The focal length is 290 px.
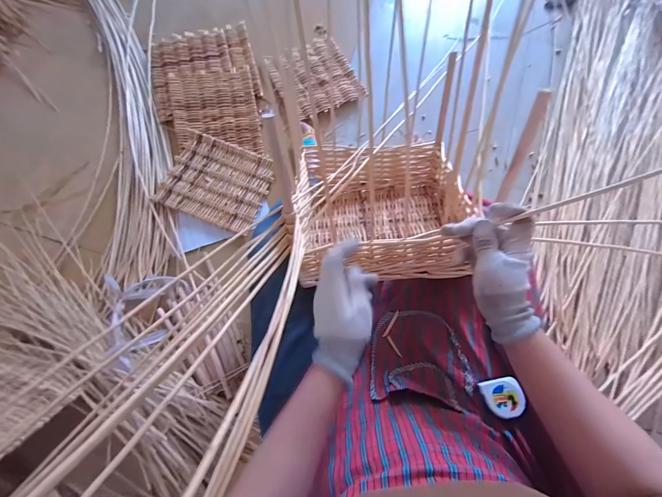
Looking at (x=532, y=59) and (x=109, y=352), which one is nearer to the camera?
(x=109, y=352)

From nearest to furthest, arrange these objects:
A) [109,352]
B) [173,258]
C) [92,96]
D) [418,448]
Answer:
[418,448]
[109,352]
[173,258]
[92,96]

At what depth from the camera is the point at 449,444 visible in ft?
1.116

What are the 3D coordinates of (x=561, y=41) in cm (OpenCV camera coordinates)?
(81.4, -73.1, 102.0)

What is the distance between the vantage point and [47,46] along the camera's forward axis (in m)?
0.993

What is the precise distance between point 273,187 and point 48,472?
0.850 metres

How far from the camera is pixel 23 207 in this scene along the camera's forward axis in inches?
34.44

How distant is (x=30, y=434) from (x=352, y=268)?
75.8 cm

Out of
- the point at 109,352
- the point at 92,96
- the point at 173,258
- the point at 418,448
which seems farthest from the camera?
the point at 92,96

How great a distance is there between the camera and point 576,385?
0.321 m

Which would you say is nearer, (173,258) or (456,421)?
(456,421)

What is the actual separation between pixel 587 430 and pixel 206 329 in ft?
1.362

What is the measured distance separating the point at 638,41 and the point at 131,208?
1.796 metres

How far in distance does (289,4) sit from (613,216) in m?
1.352

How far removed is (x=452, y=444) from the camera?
34.0 centimetres

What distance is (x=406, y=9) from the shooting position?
44.74 inches

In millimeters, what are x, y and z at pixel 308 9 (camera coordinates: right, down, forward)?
(-87, -934, 1142)

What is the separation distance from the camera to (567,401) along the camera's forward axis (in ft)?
1.064

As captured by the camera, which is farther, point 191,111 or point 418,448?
point 191,111

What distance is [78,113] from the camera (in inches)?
38.21

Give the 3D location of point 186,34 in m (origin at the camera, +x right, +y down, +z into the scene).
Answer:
(-0.489, -0.726, 0.990)

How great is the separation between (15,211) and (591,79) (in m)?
1.877

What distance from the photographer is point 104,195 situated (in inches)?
34.69
